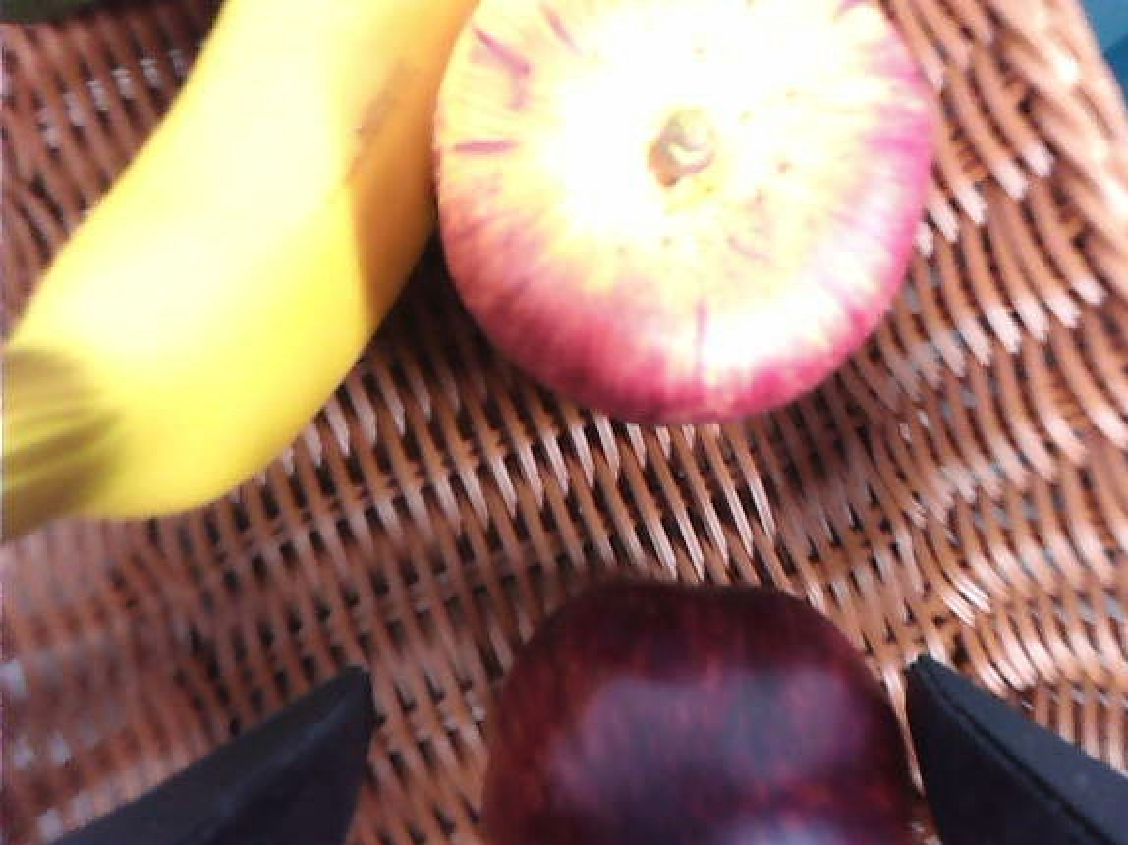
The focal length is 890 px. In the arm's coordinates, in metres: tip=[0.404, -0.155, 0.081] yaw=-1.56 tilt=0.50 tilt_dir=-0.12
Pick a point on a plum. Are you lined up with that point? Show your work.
Plum: pixel (690, 765)
Where the gripper would land: (650, 687)
Offset right in the image ≈ 0.003 m
Offset up in the image ≈ -0.008 m
Image right, in the arm's axes = (cos(yaw), sin(yaw)) = (cos(-1.56), sin(-1.56)) = (0.011, -1.000)
Image up, in the arm's axes = (-sin(yaw), cos(yaw)) = (1.000, 0.011)
Move = offset right * image right + offset up * image up = 0.003 * (0.011, -1.000) + (-0.008) * (1.000, 0.011) = (-0.008, -0.003) m
Goal = tip + move = (0.404, -0.155) + (-0.008, -0.003) = (0.396, -0.158) m
Distance to move = sqrt((-0.008)^2 + (-0.003)^2) = 0.009 m
Lined up (within 0.02 m)? 0.009 < 0.02, so yes
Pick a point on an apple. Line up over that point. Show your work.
Apple: pixel (678, 197)
Where the gripper would land: (650, 687)
Offset right in the image ≈ 0.003 m
Offset up in the image ≈ 0.062 m
Image right, in the arm's axes = (cos(yaw), sin(yaw)) = (cos(-1.56), sin(-1.56)) = (0.011, -1.000)
Image up, in the arm's axes = (-sin(yaw), cos(yaw)) = (1.000, 0.011)
Move = offset right * image right + offset up * image up = 0.003 * (0.011, -1.000) + 0.062 * (1.000, 0.011) = (0.062, -0.002) m
Goal = tip + move = (0.404, -0.155) + (0.062, -0.002) = (0.466, -0.157) m
Distance to move = sqrt(0.062^2 + (-0.002)^2) = 0.062 m
Lined up before moving (within 0.02 m)? 0.062 >= 0.02, so no
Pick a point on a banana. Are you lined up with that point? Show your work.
Banana: pixel (215, 278)
Where the gripper would land: (650, 687)
Offset right in the image ≈ -0.053 m
Offset up in the image ≈ 0.051 m
Image right, in the arm's axes = (cos(yaw), sin(yaw)) = (cos(-1.56), sin(-1.56)) = (0.011, -1.000)
Image up, in the arm's axes = (-sin(yaw), cos(yaw)) = (1.000, 0.011)
Move = offset right * image right + offset up * image up = -0.053 * (0.011, -1.000) + 0.051 * (1.000, 0.011) = (0.050, 0.054) m
Goal = tip + move = (0.404, -0.155) + (0.050, 0.054) = (0.454, -0.101) m
Distance to move = sqrt(0.050^2 + 0.054^2) = 0.074 m
Lined up (within 0.02 m)? 0.074 >= 0.02, so no
